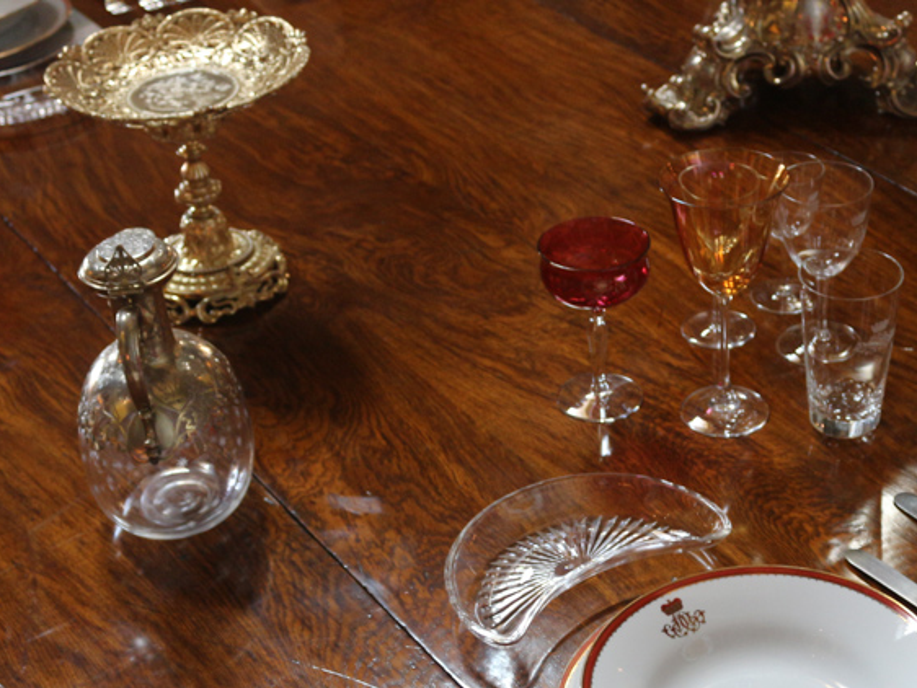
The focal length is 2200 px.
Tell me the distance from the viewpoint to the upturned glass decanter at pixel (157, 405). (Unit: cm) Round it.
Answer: The depth is 152cm.
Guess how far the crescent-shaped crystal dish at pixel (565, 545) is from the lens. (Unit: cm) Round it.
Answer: It's roughly 151cm from the lens.
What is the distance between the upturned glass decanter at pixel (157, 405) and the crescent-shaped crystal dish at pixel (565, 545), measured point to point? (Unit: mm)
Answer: Looks like 298mm.
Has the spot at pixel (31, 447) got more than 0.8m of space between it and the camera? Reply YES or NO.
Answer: YES
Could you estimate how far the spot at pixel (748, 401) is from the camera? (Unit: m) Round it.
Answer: Roughly 1.63m from the viewpoint.
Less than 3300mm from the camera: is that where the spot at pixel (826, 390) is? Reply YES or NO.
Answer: YES
